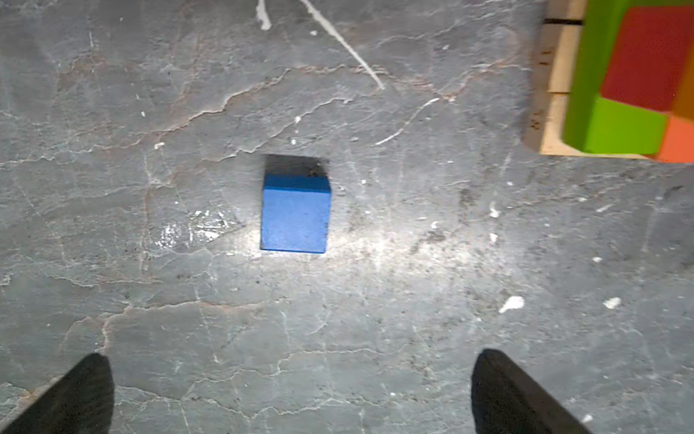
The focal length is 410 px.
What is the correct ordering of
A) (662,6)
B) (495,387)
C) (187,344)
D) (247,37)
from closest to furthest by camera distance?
(495,387) → (662,6) → (247,37) → (187,344)

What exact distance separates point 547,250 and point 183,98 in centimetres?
18.7

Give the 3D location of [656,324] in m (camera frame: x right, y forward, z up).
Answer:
(0.159, 0.250, -0.049)

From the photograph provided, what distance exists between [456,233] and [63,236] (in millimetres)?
188

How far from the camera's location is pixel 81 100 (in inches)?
6.21

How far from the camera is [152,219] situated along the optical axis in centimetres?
18.5

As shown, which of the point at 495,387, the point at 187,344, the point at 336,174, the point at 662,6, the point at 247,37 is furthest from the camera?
the point at 187,344

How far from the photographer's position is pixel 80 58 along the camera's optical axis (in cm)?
15.1

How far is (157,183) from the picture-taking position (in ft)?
0.58

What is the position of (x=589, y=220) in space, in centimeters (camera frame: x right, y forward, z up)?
(11.5, 21.8, 0.1)

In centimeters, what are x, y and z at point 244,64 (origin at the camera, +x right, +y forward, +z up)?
(-4.4, 16.2, 6.0)

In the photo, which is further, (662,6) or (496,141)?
(496,141)

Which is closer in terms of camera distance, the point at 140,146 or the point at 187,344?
the point at 140,146

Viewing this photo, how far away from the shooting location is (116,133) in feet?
0.54

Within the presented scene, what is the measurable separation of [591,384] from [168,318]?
0.761 feet

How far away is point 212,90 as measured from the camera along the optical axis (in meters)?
0.16

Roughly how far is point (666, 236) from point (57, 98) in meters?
0.29

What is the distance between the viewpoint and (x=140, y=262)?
193mm

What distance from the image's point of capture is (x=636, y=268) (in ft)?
0.77

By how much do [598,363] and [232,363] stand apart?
198mm

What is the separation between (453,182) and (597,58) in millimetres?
71

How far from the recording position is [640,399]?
0.27 metres

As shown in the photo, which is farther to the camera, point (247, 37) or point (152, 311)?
point (152, 311)
